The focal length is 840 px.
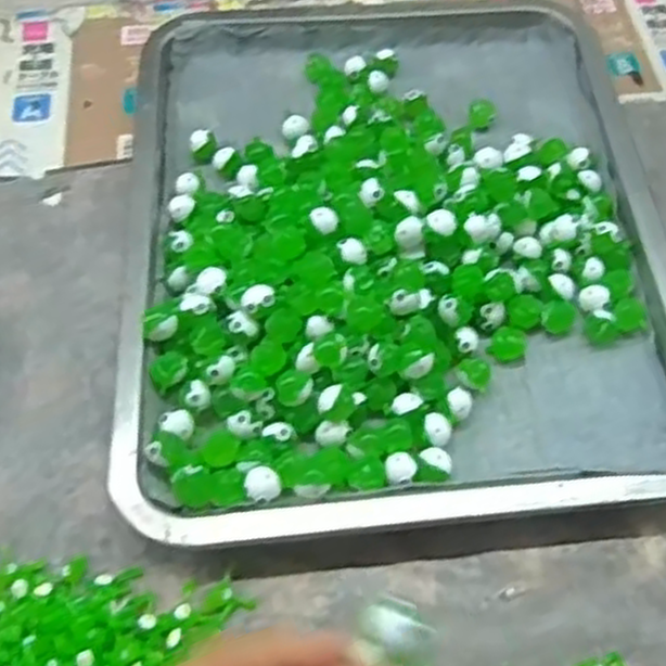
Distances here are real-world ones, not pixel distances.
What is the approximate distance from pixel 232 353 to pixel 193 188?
0.102 m

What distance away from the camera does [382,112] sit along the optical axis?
0.458m

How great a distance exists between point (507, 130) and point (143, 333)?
23.0cm

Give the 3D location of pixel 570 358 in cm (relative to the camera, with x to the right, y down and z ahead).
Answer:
(11.3, 1.1, 39.3)

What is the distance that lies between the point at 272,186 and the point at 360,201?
0.050 metres

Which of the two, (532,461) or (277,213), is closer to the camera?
(532,461)

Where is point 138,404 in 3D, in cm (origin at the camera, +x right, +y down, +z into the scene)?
(-8.2, 2.9, 37.3)

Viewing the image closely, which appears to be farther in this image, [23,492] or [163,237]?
[163,237]

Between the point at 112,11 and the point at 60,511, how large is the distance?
0.313 m

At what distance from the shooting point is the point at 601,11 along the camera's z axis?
0.517 m

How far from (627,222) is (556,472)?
0.138 metres

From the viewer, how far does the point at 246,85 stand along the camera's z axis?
481mm

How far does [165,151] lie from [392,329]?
16.3 centimetres

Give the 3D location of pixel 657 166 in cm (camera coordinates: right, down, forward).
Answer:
(18.2, -9.3, 45.3)

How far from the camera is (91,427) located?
38.4cm

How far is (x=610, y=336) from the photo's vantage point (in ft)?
1.280

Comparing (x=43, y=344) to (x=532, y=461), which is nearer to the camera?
(x=532, y=461)

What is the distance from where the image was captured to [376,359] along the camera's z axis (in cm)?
37.2

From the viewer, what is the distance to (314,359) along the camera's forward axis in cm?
37.0

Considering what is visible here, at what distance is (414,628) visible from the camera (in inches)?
8.88

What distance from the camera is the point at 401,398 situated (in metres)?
0.374
